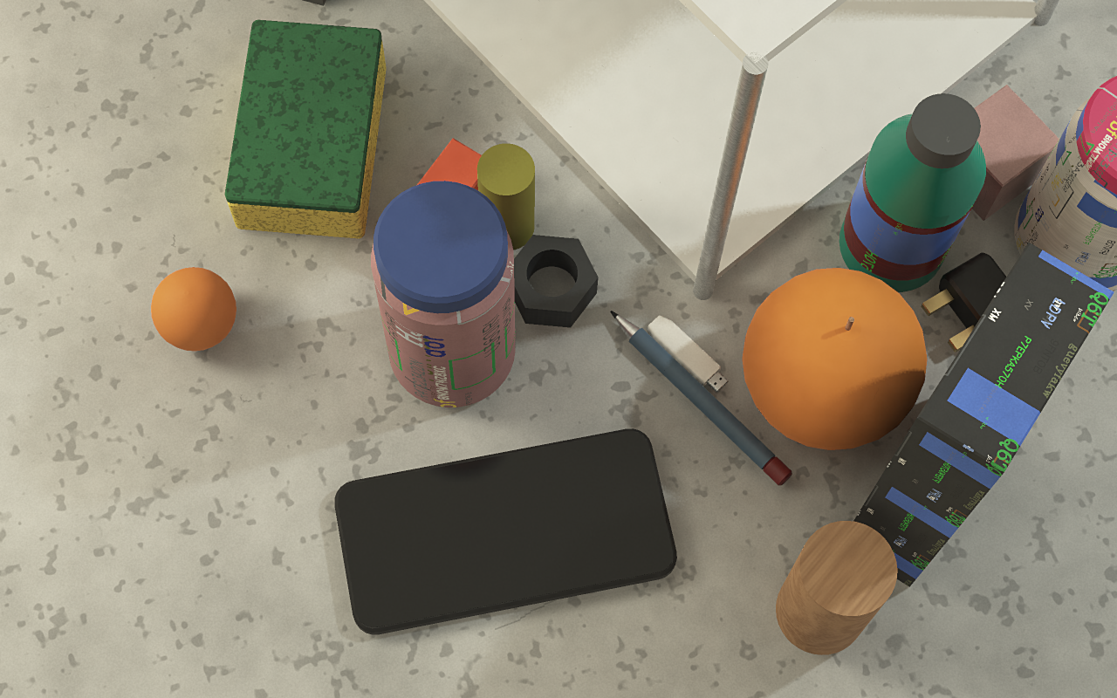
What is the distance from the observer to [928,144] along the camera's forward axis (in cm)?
78.8

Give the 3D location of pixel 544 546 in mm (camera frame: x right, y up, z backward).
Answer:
(-7, -91, -842)

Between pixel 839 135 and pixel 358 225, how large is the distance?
0.246 m

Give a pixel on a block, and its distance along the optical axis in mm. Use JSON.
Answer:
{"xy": [1010, 149], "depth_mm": 884}

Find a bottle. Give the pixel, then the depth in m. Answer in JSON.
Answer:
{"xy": [914, 193], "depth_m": 0.811}

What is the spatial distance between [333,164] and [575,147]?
0.123 metres

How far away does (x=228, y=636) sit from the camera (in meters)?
0.833

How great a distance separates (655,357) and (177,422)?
230 millimetres

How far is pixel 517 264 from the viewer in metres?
0.879

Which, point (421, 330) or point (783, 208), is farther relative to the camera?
point (783, 208)

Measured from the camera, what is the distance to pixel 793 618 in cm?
80.6

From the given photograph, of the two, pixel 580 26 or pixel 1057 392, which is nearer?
pixel 1057 392

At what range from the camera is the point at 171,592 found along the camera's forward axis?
84.0 cm

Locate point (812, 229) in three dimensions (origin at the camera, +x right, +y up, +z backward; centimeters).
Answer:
(12.6, 5.9, -91.1)

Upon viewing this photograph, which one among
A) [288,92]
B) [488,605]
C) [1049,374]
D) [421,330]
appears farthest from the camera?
[288,92]

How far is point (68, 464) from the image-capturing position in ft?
2.824

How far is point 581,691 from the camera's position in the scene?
0.826 meters

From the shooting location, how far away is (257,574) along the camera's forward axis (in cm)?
84.3

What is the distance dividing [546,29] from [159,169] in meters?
0.209
